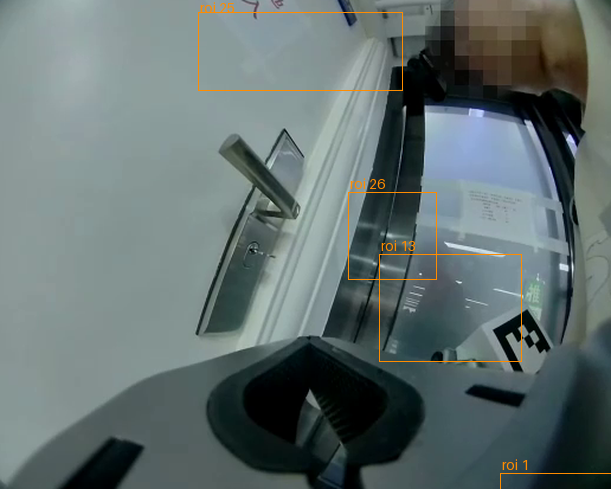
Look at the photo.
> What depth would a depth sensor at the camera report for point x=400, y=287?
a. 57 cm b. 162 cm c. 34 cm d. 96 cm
a. 57 cm
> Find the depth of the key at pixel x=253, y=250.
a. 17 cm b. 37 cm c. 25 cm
c. 25 cm
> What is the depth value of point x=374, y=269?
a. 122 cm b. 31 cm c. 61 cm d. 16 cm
c. 61 cm
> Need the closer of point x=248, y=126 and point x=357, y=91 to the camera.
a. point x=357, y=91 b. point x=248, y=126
b. point x=248, y=126
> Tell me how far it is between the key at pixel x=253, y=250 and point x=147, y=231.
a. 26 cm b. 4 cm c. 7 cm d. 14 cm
d. 14 cm
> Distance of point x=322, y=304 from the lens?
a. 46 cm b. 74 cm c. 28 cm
a. 46 cm
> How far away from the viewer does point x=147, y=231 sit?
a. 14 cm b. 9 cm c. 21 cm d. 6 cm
a. 14 cm
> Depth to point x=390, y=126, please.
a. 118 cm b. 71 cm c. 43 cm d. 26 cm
b. 71 cm
